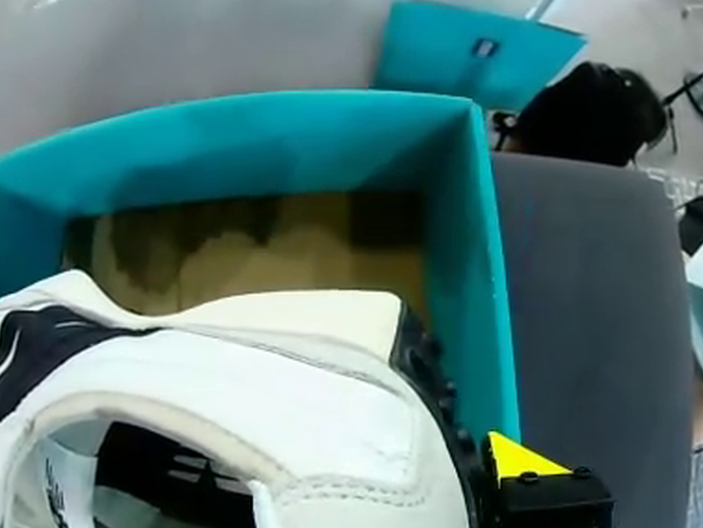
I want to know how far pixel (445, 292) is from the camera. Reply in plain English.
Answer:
It's 26.7 cm away.
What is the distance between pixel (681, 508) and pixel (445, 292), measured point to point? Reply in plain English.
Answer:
It's about 42.0 cm.
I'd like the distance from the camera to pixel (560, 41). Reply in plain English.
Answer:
About 65.4 cm.
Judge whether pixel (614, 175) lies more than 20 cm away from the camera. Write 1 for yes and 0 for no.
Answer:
1
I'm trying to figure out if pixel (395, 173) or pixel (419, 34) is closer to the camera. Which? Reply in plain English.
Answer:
That's pixel (395, 173).
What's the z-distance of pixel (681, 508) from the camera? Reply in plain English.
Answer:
Looks like 27.4 cm.
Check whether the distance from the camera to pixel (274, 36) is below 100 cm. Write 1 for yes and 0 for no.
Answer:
1
